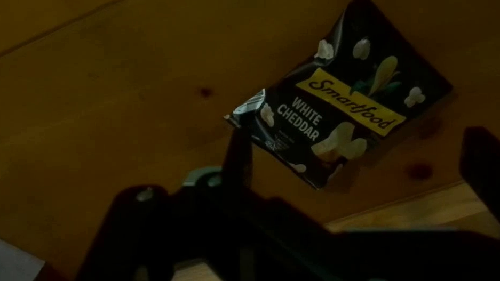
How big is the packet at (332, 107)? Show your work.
Physical size ≈ 14.7 cm
Opposite edges: (278, 159), (405, 40)
Size in the image = √((405 − 278)² + (159 − 40)²) = 174 px
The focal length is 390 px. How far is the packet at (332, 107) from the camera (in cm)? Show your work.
Distance = focal length × physical size ÷ size in the image = 390 × 14.7 ÷ 174 = 32.9 cm
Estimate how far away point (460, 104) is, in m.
0.37
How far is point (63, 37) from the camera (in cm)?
33.6
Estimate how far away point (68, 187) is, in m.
0.41
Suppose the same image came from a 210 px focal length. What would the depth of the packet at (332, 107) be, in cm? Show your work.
Distance = focal length × physical size ÷ size in the image = 210 × 14.7 ÷ 174 = 17.7 cm
